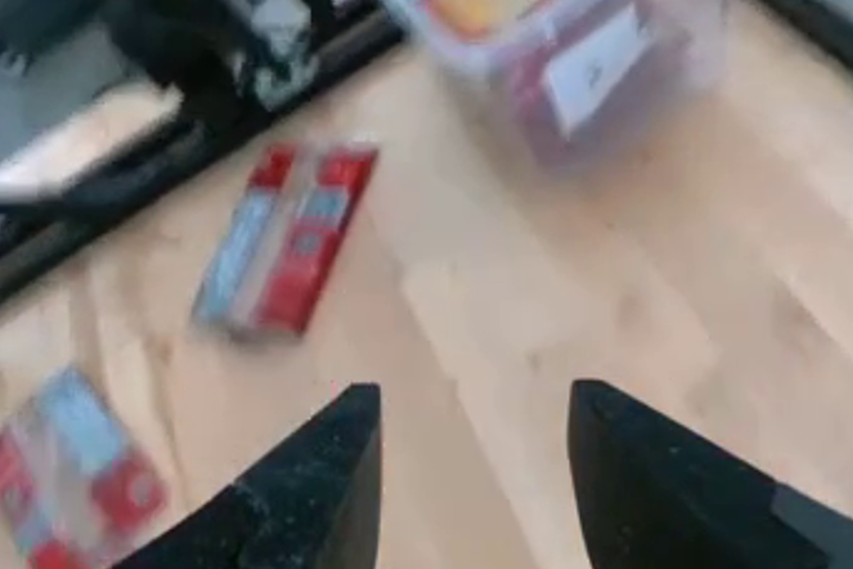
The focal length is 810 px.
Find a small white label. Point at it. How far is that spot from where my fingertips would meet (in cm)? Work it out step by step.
Where the fingertips would meet: pixel (471, 413), depth ≈ 10.9 cm
Small white label: pixel (585, 70), depth ≈ 44.5 cm
Ahead = object depth − fingertip depth = 44.5 − 10.9 = 33.6 cm
Right of the fingertips ≈ 9.6 cm
Down from the fingertips ≈ -13.2 cm
Straight-line distance = √(ahead² + right² + down²) = √(33.6² + 9.6² + (-13.2)²) = 37.4 cm
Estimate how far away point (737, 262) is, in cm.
44.9
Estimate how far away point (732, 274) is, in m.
0.45
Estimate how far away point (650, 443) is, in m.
0.08
